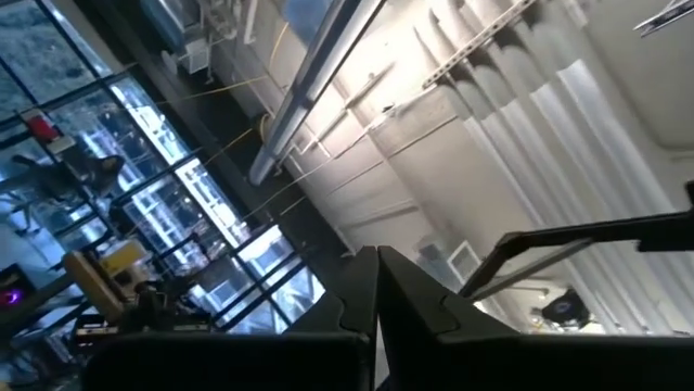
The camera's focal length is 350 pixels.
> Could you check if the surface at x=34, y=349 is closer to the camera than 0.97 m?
no
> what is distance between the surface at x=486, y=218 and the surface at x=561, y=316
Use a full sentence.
The straight-line distance between the surface at x=486, y=218 and the surface at x=561, y=316 is 0.93 m.
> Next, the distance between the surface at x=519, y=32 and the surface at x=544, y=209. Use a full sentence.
In the real scene, the surface at x=519, y=32 and the surface at x=544, y=209 are separated by 1.10 m, point to point.
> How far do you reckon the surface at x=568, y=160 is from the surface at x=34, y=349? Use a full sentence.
As the crow flies, the surface at x=568, y=160 to the surface at x=34, y=349 is 3.43 m.
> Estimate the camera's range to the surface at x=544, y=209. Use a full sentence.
The range from the camera to the surface at x=544, y=209 is 2.27 m.
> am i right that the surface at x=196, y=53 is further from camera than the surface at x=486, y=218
yes
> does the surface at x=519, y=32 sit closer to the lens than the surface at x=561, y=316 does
yes
